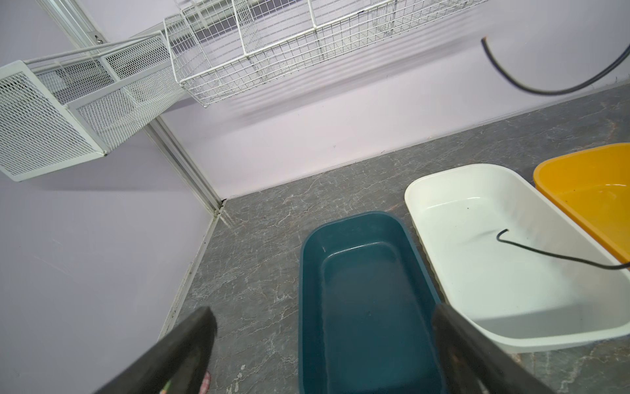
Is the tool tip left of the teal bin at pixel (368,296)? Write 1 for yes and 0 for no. 1
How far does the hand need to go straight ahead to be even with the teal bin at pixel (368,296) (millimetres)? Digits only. 170
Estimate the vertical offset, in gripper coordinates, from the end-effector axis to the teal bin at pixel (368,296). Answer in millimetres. down by 189
